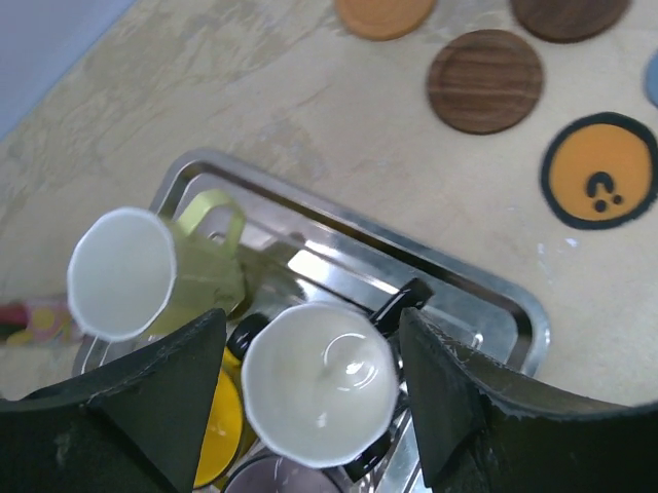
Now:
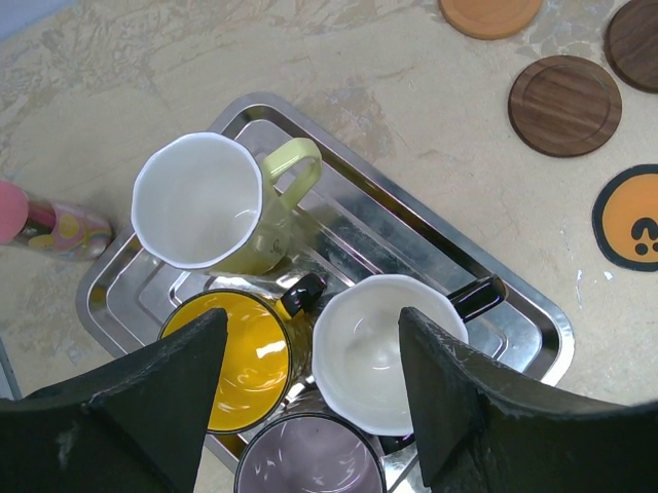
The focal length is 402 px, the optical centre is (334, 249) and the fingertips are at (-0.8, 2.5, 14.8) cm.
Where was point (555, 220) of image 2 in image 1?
[503, 198]
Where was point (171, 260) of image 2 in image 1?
[109, 335]
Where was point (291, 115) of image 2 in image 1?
[223, 164]
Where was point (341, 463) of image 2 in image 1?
out of view
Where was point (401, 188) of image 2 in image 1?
[341, 206]
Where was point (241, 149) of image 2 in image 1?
[150, 217]
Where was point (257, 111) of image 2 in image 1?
[192, 169]
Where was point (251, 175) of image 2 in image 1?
[161, 239]
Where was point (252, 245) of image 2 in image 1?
[180, 303]
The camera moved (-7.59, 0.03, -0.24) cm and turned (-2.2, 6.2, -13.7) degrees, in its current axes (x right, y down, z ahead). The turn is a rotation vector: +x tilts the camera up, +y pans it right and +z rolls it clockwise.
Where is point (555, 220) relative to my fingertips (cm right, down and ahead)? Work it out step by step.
Same point in image 1: (503, 198)
Lens distortion: small
With the camera's turn undone = (503, 198) rotated by (2.2, -6.2, 13.7) degrees = (463, 220)
Shift in x = 463 − 555 = -92 px
Pixels from centre = 463 − 334 = 129 px
Depth = (focal length × move right − pixels from centre × move ahead) / shift = (402 × (-7.59) − 129 × (-0.24)) / (-92) = (-3051.18 − (-30.96)) / (-92) = -3020.22 / (-92) = 32.8 cm
Right of the camera ≈ 18.3 cm
Down from the camera ≈ -2.5 cm
From the fingertips = (right, down, depth) − fingertips = (18.3, -2.5, 32.8) − (-0.8, 2.5, 14.8) = (19.1, -5.0, 18.0) cm
If I closed now, would that point be between the fingertips? no
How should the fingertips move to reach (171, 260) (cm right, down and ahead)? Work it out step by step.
Same point in image 1: (109, 335)
Lens distortion: small
With the camera's turn undone = (109, 335) rotated by (2.2, -6.2, 13.7) degrees = (36, 260)
Shift in x = 36 − 171 = -135 px
Pixels from centre = 36 − 334 = -298 px
Depth = (focal length × move right − pixels from centre × move ahead) / shift = (402 × (-7.59) − (-298) × (-0.24)) / (-135) = (-3051.18 − 71.52) / (-135) = -3122.7 / (-135) = 23.1 cm
Right of the camera = (x − centre x) × depth / focal length = (171 − 334) × 23.1 / 402 = -9.4 cm
Down from the camera = (y − centre y) × depth / focal length = (260 − 249) × 23.1 / 402 = 0.6 cm
From the fingertips = (right, down, depth) − fingertips = (-9.4, 0.6, 23.1) − (-0.8, 2.5, 14.8) = (-8.6, -1.9, 8.3) cm
If I closed now, would that point be between the fingertips? no
